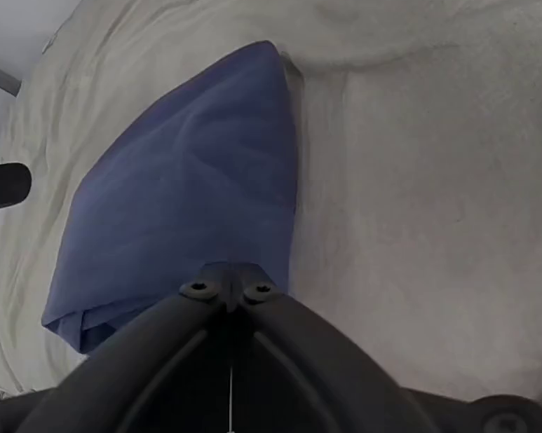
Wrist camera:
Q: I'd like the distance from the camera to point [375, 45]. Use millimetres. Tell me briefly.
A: The scene depth at point [375, 45] is 206 millimeters.
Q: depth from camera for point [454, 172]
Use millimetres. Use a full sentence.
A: From the look of it, point [454, 172] is 162 millimeters from the camera.
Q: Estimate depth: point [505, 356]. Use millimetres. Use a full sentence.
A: Relative to the camera, point [505, 356] sits at a depth of 131 millimeters.
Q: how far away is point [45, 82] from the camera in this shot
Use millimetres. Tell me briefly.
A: Point [45, 82] sits 882 millimeters from the camera.
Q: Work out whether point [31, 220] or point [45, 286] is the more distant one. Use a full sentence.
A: Given point [31, 220] and point [45, 286], the farther one from the lens is point [31, 220].
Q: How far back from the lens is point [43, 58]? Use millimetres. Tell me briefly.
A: Looking through the camera, point [43, 58] is about 1148 millimeters away.
